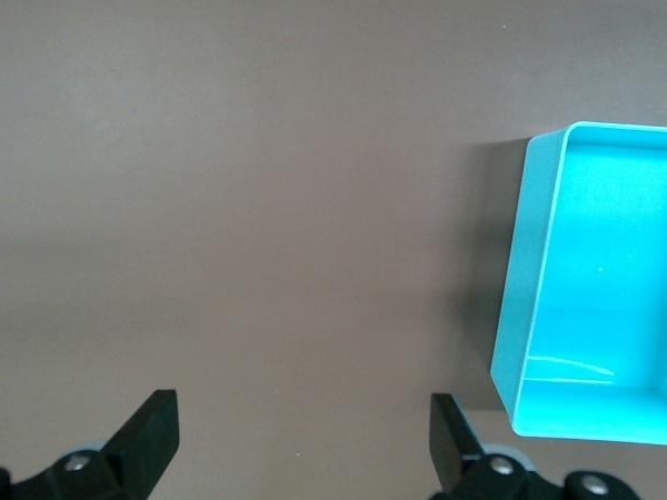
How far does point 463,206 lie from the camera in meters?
0.502

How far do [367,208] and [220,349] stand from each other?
256mm

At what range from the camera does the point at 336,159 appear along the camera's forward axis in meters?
0.492

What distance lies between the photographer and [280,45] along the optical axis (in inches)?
18.35

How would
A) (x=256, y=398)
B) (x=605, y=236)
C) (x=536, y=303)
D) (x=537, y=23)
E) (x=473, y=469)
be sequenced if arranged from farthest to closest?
(x=256, y=398), (x=605, y=236), (x=537, y=23), (x=536, y=303), (x=473, y=469)

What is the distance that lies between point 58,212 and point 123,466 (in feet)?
1.610

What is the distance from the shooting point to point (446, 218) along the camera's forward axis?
505mm

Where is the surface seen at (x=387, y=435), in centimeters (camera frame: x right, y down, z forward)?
(7.2, 24.5, 56.9)

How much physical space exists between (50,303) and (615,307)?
70.1 cm

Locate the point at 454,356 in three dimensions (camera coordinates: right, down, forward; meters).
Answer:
(0.153, 0.134, 0.543)

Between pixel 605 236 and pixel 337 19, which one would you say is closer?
pixel 337 19

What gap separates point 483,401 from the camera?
21.93 inches

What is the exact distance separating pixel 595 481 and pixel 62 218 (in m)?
0.571

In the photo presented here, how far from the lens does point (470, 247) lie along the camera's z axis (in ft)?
1.680

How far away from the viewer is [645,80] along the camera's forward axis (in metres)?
0.469

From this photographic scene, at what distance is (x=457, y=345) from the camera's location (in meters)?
0.540

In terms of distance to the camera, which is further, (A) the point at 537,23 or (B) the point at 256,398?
(B) the point at 256,398

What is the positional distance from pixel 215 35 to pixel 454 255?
0.368 metres

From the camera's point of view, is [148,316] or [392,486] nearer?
[148,316]

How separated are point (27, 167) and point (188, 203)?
19.2 centimetres

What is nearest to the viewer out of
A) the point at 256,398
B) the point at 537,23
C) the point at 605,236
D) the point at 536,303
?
the point at 536,303

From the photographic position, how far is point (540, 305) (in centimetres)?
52.7

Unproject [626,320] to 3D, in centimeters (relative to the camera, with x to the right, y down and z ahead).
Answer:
(36.4, 8.8, 52.8)
